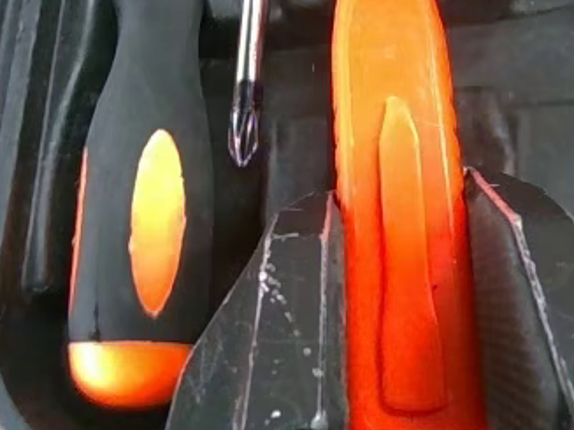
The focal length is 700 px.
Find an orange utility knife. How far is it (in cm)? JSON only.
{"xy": [416, 399], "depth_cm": 8.3}
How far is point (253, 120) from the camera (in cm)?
11.9
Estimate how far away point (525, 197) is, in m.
0.088
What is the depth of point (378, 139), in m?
0.096
